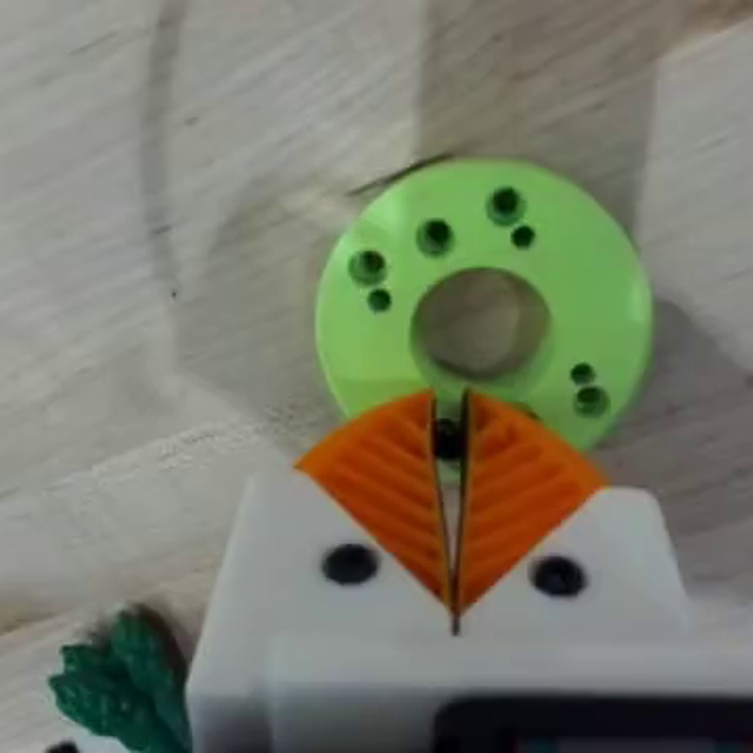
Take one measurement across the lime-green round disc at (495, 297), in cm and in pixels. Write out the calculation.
Real span: about 8.9 cm
Edge pixels: (323, 272), (652, 320)
Span in pixels = sqrt((652 - 323)^2 + (320 - 272)^2) = 332 px
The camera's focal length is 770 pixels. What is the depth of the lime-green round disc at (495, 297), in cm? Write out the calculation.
Distance from the camera = focal length * real span / span in pixels = 770 * 8.9 / 332 = 20.6 cm
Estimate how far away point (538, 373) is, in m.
0.211
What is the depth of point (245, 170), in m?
0.207
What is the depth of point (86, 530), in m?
0.254
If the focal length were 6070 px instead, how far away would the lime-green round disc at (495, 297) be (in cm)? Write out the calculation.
Distance from the camera = focal length * real span / span in pixels = 6070 * 8.9 / 332 = 162.7 cm
